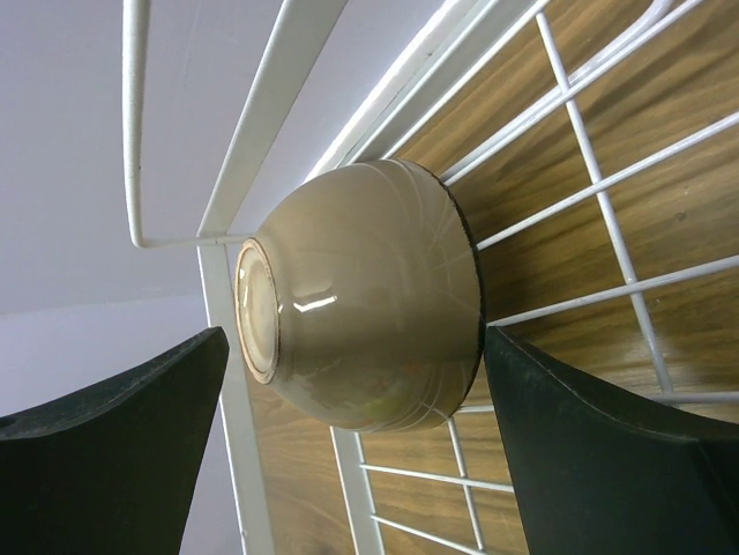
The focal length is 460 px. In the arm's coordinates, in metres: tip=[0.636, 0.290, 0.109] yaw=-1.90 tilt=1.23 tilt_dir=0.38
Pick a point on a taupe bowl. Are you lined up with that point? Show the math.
Taupe bowl: at (370, 302)
Going straight down, the gripper lands at: (354, 339)
Gap right in the image ≈ 0.019 m
Gap up in the image ≈ 0.015 m
Image right, in the arm's axes = (cos(yaw), sin(yaw)) = (cos(-1.90), sin(-1.90)) = (-0.323, -0.946)
Image up, in the arm's axes = (-sin(yaw), cos(yaw)) = (0.946, -0.323)
Move = gap right × image right + gap up × image up = 0.019 × (-0.323, -0.946) + 0.015 × (0.946, -0.323) = (0.008, -0.023) m
New position = tip + move = (0.636, 0.290) + (0.008, -0.023) = (0.644, 0.267) m
Distance to move = √(0.008² + (-0.023)²) = 0.024 m
Lined up (within 0.02 m)? 0.024 ≥ 0.02, so no
